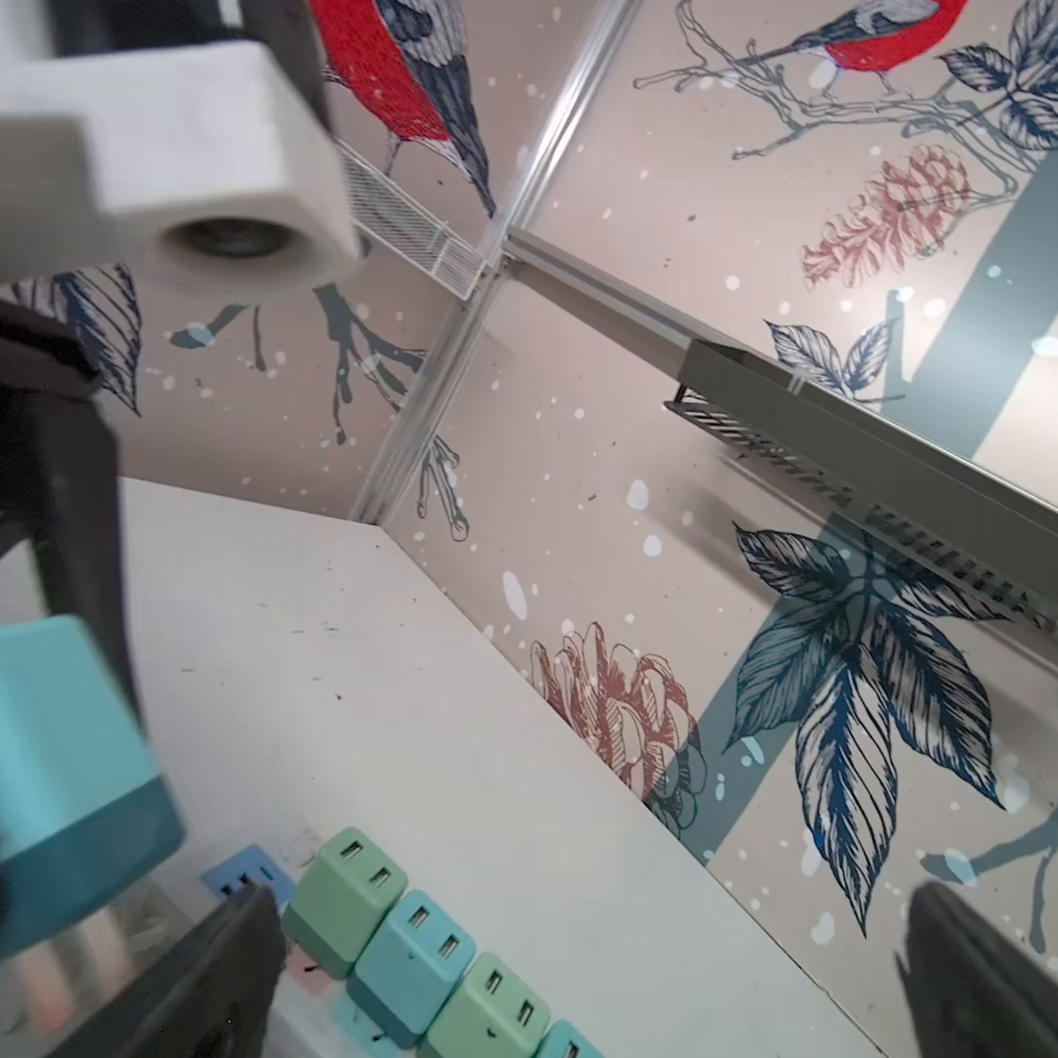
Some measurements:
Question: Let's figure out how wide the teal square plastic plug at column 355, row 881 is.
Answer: ~4.1 cm

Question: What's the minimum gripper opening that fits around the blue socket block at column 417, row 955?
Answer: ~4.0 cm

